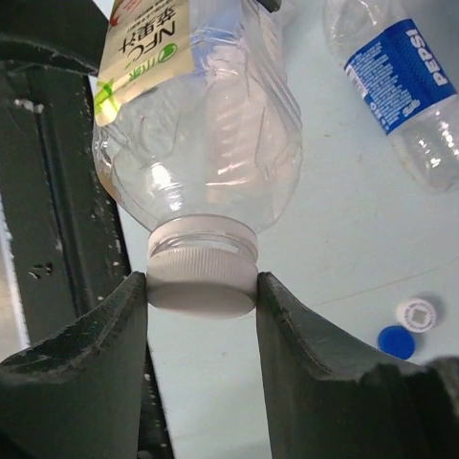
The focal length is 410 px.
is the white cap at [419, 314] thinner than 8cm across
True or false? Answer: true
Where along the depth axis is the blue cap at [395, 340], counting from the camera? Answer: I'd estimate 36.7cm.
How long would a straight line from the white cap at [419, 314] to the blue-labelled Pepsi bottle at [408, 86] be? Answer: 19.5cm or so.
